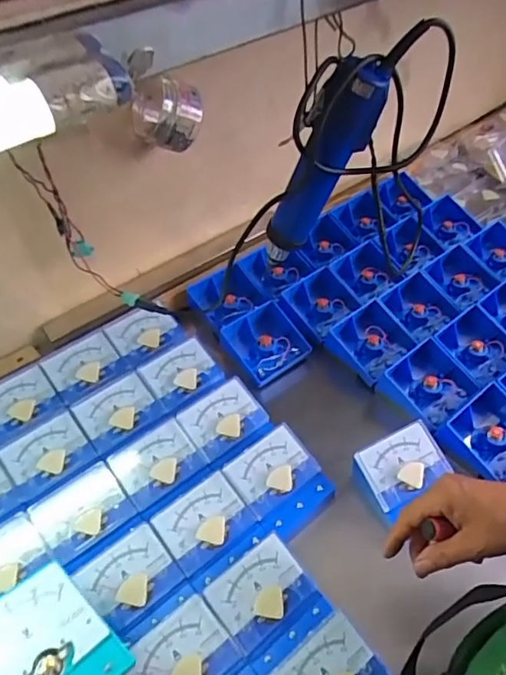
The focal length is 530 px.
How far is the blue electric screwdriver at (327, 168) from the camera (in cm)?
49.0
